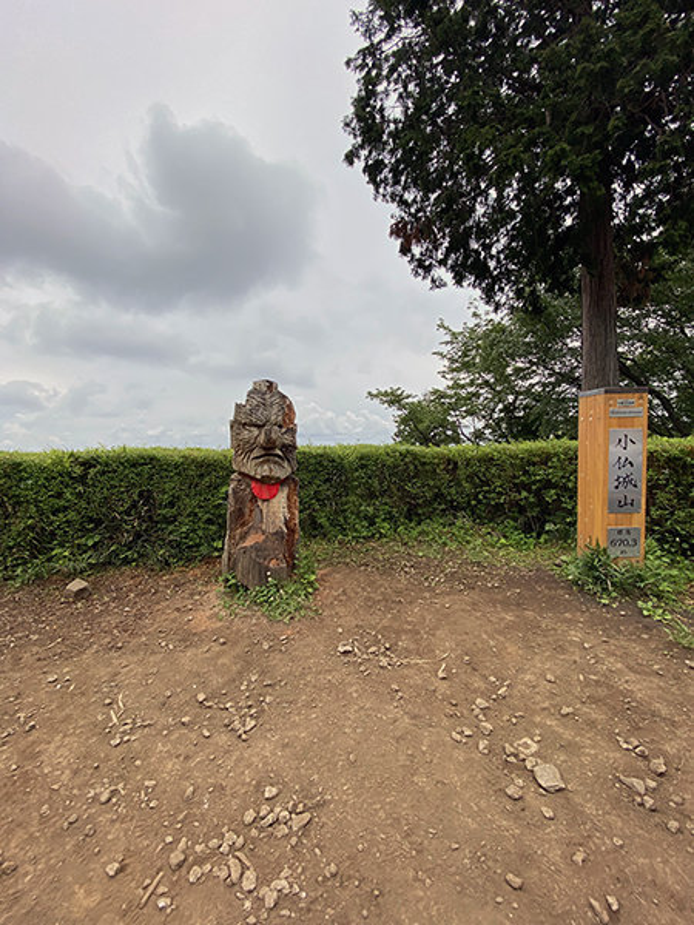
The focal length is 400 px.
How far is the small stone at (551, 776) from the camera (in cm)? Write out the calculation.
Endpoints: (540, 762), (555, 793)
Physical span ≈ 16.9 cm
Apparent span = √((555 - 540)² + (793 - 762)²) = 34 px
Distance = focal length · physical span / apparent span = 400 · 16.9 / 34 = 198.8 cm
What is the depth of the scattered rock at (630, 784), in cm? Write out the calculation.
Endpoints: (617, 774), (645, 794)
Physical span ≈ 16.6 cm
Apparent span = √((645 - 617)² + (794 - 774)²) = 34 px
Distance = focal length · physical span / apparent span = 400 · 16.6 / 34 = 195.3 cm
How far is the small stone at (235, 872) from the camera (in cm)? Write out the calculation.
Endpoints: (233, 857), (237, 884)
Physical span ≈ 11.4 cm
Apparent span = √((237 - 233)² + (884 - 857)²) = 27 px
Distance = focal length · physical span / apparent span = 400 · 11.4 / 27 = 168.9 cm
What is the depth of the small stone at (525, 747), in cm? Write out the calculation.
Endpoints: (516, 752), (538, 743)
Physical span ≈ 13.0 cm
Apparent span = √((538 - 516)² + (752 - 743)²) = 24 px
Distance = focal length · physical span / apparent span = 400 · 13.0 / 24 = 216.7 cm
